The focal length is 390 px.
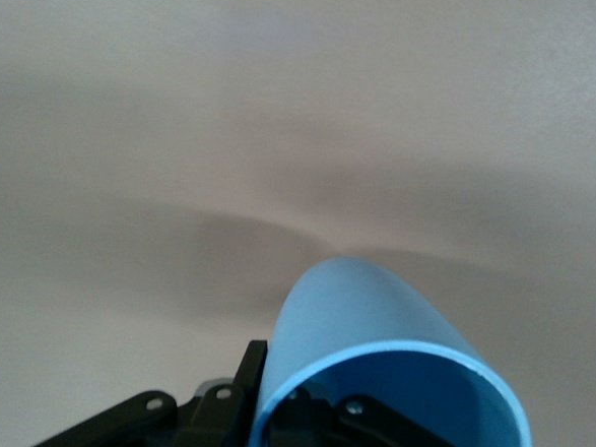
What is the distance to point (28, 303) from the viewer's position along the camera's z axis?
264 millimetres

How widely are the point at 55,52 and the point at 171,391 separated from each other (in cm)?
23.2

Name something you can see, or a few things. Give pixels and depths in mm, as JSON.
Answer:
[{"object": "cup", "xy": [376, 323], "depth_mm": 117}]

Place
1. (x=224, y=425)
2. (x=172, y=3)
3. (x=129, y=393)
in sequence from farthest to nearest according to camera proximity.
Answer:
(x=129, y=393), (x=172, y=3), (x=224, y=425)

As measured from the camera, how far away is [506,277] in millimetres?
244

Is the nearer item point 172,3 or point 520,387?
point 172,3

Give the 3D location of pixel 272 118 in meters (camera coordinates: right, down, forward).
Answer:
(-0.014, -0.058, 0.215)

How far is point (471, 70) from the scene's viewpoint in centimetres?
20.2

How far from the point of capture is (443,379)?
0.158m

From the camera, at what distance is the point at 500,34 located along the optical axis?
19.6cm

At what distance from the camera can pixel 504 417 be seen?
0.121 meters

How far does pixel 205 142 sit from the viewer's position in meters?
0.221

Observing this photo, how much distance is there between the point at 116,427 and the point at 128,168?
0.161 meters

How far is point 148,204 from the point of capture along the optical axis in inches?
9.27

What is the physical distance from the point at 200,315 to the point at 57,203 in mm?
113

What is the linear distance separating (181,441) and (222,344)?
0.184 m

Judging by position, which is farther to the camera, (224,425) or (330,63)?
(330,63)

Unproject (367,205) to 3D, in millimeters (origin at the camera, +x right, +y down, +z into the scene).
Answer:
(40, -10, 231)
